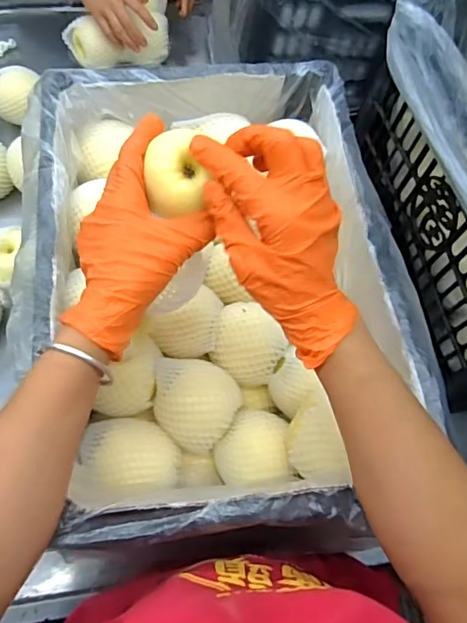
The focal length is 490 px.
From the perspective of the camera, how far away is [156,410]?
0.514 metres

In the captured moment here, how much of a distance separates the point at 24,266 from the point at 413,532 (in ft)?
1.242

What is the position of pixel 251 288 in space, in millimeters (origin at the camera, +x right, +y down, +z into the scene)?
(11, -19, 359)

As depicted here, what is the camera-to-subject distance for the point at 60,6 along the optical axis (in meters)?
0.897

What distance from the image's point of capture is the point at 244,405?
562mm

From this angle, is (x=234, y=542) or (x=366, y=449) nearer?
(x=366, y=449)

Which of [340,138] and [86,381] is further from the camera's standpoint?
[340,138]

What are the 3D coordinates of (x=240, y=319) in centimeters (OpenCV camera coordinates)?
(0.5, 0.6, 53.3)

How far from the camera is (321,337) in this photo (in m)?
0.358

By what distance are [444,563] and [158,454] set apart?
0.871ft

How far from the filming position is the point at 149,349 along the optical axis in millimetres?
501

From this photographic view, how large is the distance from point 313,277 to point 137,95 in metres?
0.341

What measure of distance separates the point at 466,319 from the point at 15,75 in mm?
773

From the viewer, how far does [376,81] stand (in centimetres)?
70.5

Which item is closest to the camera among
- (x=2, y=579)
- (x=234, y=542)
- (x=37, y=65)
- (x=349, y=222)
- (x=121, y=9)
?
(x=2, y=579)

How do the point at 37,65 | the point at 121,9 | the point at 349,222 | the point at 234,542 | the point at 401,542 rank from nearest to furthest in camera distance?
the point at 401,542 → the point at 349,222 → the point at 234,542 → the point at 121,9 → the point at 37,65

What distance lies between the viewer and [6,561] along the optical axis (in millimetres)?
316

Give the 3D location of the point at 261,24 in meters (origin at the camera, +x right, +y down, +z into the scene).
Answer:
(0.037, -0.415, 0.680)

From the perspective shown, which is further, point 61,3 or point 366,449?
point 61,3

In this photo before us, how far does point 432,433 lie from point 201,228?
0.225m

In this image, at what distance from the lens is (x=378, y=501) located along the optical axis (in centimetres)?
36.2

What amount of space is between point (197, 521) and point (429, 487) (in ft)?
0.541

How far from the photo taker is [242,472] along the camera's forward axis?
1.646ft
